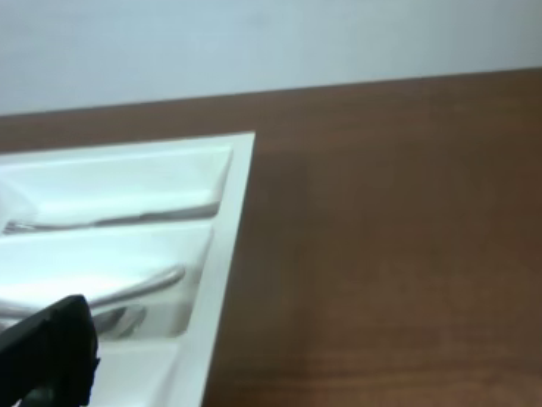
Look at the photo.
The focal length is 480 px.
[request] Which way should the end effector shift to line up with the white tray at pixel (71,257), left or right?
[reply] Left
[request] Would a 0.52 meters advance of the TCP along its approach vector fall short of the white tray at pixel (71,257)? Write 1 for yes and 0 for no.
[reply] 0
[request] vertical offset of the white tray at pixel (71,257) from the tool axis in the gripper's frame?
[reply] Down: 0.163 meters
